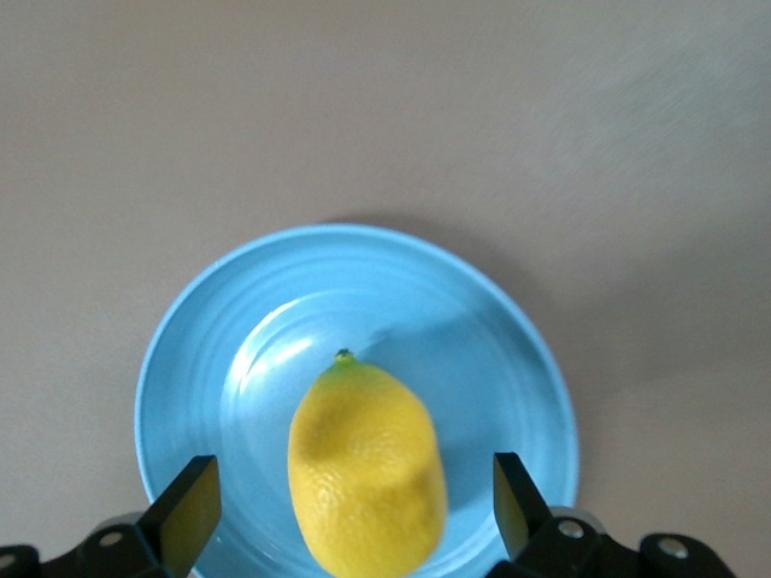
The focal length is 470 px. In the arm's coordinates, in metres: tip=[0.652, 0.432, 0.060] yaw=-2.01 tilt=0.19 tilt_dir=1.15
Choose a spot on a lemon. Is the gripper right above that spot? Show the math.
Lemon: at (365, 469)
Where the gripper would land: (357, 460)
Gap right in the image ~ 0.003 m
Gap up in the image ~ -0.002 m
Image right, in the arm's axes = (cos(yaw), sin(yaw)) = (cos(-2.01), sin(-2.01)) = (-0.425, -0.905)
Image up, in the arm's axes = (-sin(yaw), cos(yaw)) = (0.905, -0.425)
Move = gap right * image right + gap up * image up = 0.003 * (-0.425, -0.905) + (-0.002) * (0.905, -0.425) = (-0.003, -0.002) m
Target = tip + move = (0.652, 0.432) + (-0.003, -0.002) = (0.649, 0.430) m
Length of the move = sqrt((-0.003)**2 + (-0.002)**2) = 0.004 m
Lined up (within 0.02 m)? 0.004 < 0.02, so yes
